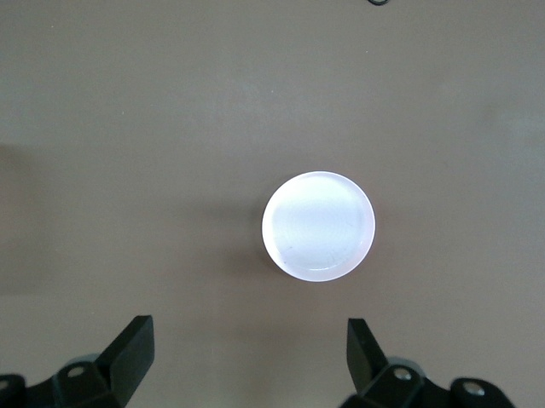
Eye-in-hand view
Pixel (245, 174) is how far from the camera? Roughly is fine.
Approx. 0.54 m.

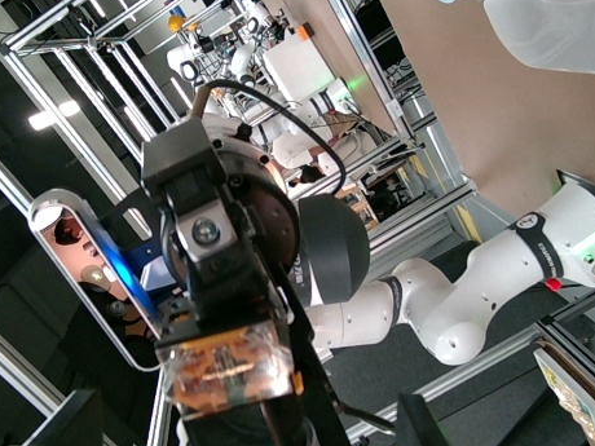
Pixel (405, 401) is how far from the camera? Roughly is fine.
Approx. 0.14 m.

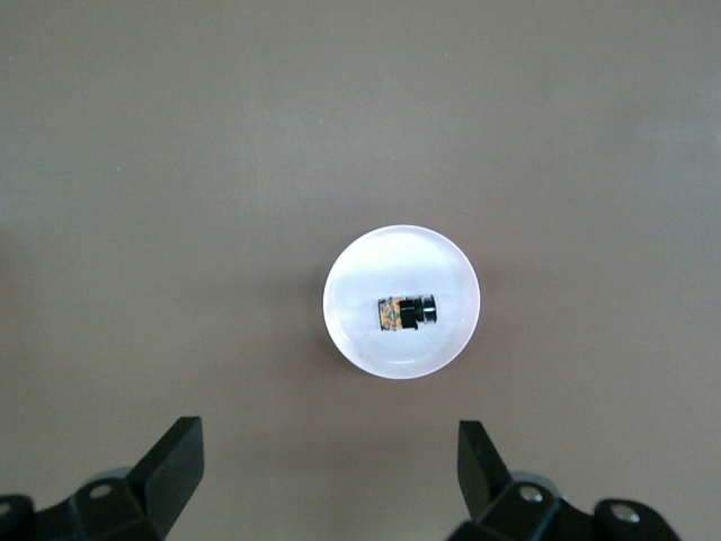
Pixel (421, 391) is how far from the camera? Roughly is fine.
Approx. 0.55 m.

